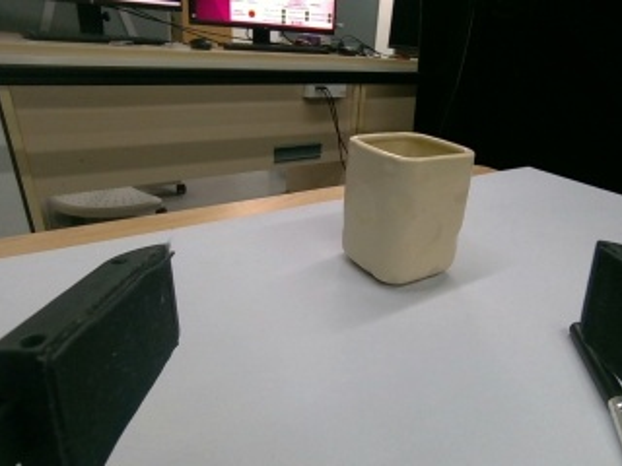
[request] Need depth of the point at 389,379 from the camera. No need to be exact.
[reply] about 25 centimetres
[request] How far away does the point at 263,366 sit from the point where this was shot? No need to be exact.
[reply] about 25 centimetres
[request] The point at 613,290 to the point at 444,327, how far? No need to be exact.
[reply] about 22 centimetres
